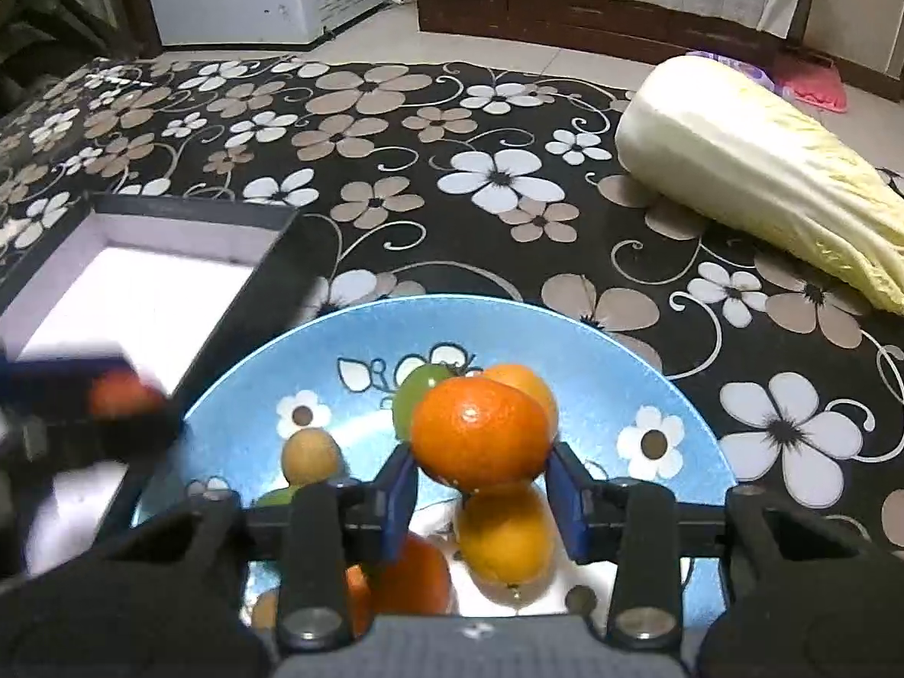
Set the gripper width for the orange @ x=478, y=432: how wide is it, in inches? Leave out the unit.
1.3
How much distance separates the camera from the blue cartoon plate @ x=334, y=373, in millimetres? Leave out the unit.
225
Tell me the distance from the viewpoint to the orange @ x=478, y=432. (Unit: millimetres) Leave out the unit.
130
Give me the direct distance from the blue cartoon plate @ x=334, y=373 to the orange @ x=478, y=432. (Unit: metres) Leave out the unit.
0.112
